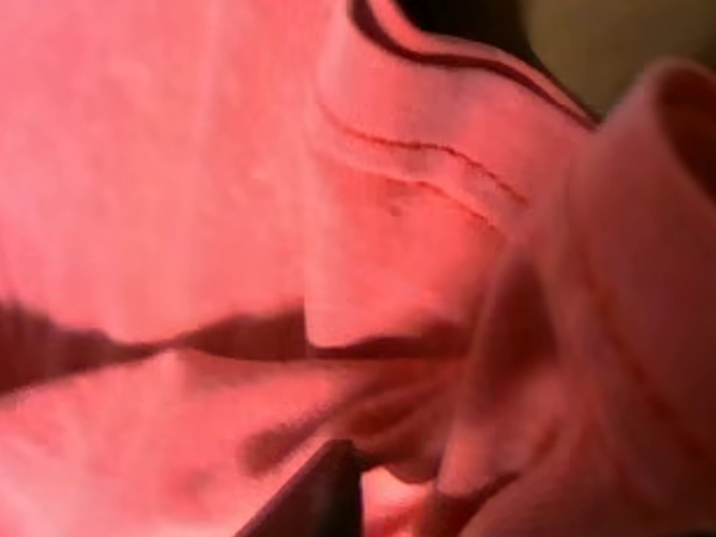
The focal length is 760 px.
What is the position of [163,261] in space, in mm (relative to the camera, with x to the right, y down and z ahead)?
(-42, -2, 176)

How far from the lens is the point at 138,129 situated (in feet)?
0.585

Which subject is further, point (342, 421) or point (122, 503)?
point (122, 503)

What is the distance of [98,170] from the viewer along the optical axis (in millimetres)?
190

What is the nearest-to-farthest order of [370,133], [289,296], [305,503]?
[305,503] < [370,133] < [289,296]

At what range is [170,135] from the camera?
170mm

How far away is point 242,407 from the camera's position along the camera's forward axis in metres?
0.154

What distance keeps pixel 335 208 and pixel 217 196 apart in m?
0.037

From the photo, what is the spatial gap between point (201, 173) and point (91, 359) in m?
0.063

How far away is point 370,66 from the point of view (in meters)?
0.124

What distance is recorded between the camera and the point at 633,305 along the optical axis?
0.289 feet

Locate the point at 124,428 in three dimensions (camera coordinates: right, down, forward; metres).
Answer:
(-0.051, 0.035, 0.181)

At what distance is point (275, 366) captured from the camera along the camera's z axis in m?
0.150

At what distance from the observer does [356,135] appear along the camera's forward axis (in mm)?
129

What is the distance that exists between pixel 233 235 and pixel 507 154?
0.068m

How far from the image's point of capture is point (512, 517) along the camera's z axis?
0.099 m

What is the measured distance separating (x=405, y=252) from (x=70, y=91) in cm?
11.1

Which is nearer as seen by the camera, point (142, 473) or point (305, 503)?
point (305, 503)

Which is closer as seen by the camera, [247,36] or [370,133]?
[370,133]

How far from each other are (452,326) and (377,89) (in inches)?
1.60

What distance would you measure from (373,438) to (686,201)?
0.224 ft

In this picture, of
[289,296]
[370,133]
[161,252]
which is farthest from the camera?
[161,252]

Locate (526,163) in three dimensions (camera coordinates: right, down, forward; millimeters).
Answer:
(25, -16, 111)
